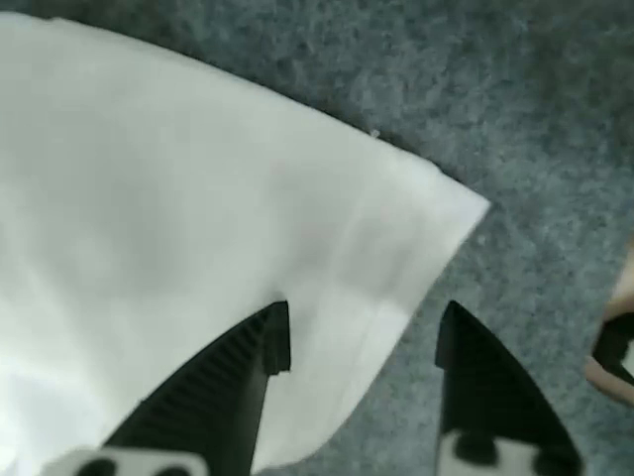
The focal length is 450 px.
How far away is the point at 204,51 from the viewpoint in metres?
0.104

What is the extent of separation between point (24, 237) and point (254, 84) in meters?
0.076

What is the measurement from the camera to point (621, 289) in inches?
5.35

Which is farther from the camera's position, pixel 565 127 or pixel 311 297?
pixel 311 297

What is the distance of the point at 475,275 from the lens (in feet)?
0.428

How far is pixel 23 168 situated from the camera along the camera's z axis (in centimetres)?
11.4

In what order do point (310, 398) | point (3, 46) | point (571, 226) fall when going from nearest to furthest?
point (3, 46) → point (571, 226) → point (310, 398)

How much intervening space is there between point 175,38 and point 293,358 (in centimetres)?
9.6

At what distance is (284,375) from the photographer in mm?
145

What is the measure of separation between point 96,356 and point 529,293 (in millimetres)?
134

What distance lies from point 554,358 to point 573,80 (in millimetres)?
86

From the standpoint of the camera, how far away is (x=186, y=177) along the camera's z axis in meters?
0.116

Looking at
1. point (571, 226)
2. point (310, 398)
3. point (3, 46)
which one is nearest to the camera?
point (3, 46)

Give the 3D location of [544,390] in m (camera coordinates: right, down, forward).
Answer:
(0.077, 0.051, 0.151)

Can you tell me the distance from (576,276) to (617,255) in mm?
12

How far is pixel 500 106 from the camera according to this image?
111 mm

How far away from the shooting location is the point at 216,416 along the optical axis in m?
0.090

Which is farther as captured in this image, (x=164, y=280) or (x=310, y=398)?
(x=310, y=398)

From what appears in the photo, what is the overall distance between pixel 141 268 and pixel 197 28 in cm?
6.6

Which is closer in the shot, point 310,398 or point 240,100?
point 240,100

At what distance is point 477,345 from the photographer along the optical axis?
0.340 feet

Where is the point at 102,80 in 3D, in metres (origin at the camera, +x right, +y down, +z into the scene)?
(-0.050, -0.037, 0.106)

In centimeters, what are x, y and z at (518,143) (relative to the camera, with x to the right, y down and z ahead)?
(5.2, -2.4, 11.4)
